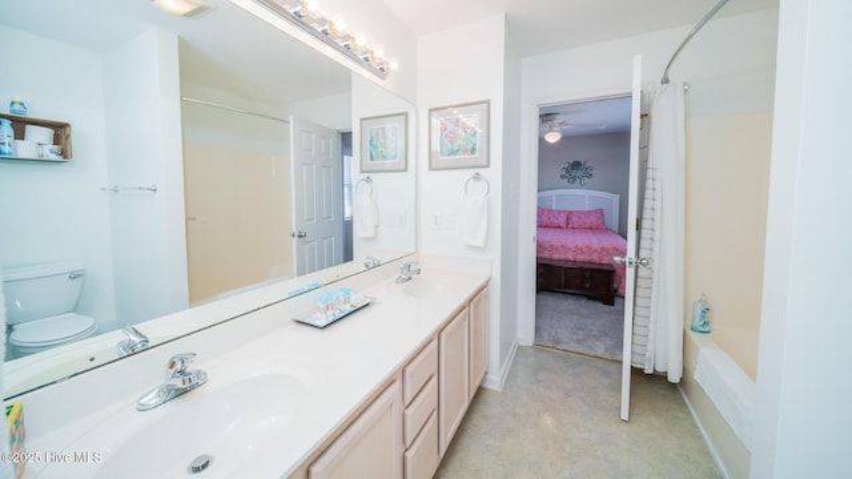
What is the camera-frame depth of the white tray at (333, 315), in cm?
131.2
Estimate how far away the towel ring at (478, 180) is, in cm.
208.9
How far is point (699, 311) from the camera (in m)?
2.070
